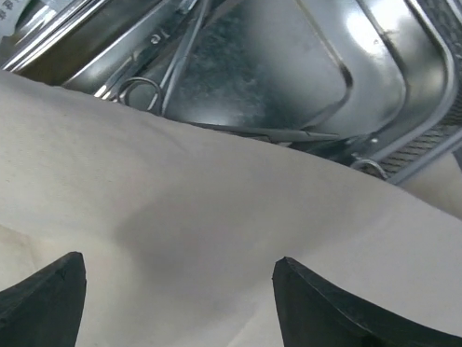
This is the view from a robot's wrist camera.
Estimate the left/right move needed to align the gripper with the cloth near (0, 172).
left: 8.5 centimetres
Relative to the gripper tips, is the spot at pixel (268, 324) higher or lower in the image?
lower
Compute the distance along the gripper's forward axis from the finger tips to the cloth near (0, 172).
approx. 5.7 centimetres
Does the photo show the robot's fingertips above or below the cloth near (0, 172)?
below
